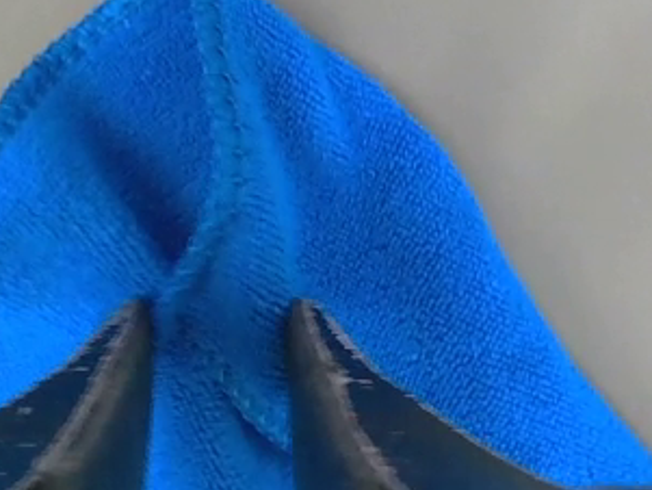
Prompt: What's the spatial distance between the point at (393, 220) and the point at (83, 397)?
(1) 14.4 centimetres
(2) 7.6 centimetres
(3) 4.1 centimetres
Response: 2

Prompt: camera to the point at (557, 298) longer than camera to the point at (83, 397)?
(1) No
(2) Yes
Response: 2

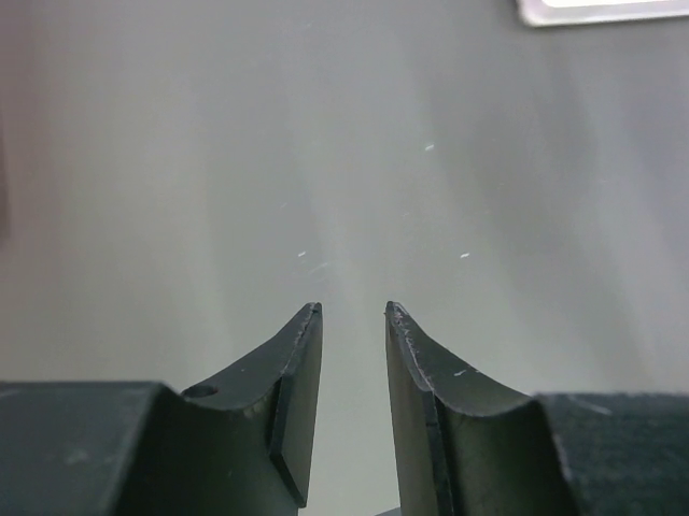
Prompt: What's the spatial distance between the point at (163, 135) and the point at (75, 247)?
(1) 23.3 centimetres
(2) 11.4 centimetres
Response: 2

